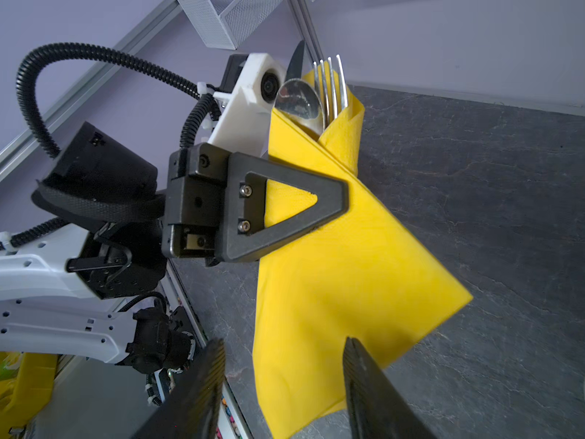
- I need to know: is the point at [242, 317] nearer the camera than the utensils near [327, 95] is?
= No
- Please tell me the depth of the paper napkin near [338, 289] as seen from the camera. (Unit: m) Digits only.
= 0.124
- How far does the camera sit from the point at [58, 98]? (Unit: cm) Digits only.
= 44.2
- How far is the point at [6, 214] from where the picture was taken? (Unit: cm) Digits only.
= 46.7
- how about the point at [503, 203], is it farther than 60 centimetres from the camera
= No
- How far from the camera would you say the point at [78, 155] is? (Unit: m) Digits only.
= 0.159
